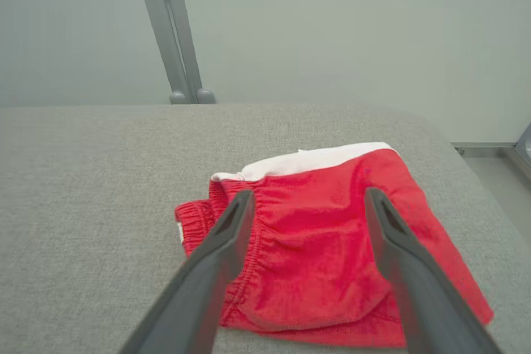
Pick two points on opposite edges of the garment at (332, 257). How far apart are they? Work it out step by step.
True size ≈ 14.5 cm
Edges: (303, 151), (356, 346)
Size in the image = √((356 − 303)² + (346 − 151)²) = 202 px
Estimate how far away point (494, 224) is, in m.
0.252
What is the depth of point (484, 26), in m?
0.557
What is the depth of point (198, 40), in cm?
57.1
